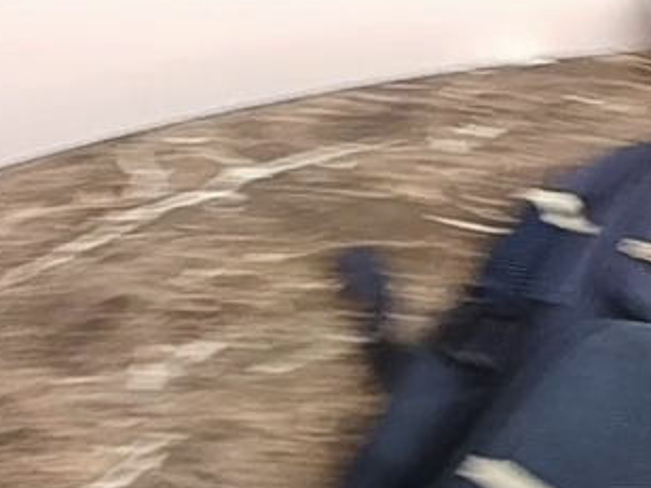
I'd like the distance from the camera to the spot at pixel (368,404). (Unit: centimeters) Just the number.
33.1
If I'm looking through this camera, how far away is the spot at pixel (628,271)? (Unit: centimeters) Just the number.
30.7
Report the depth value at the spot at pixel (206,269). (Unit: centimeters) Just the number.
41.2
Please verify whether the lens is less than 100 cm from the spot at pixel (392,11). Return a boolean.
true
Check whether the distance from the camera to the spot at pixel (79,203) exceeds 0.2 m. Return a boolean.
true
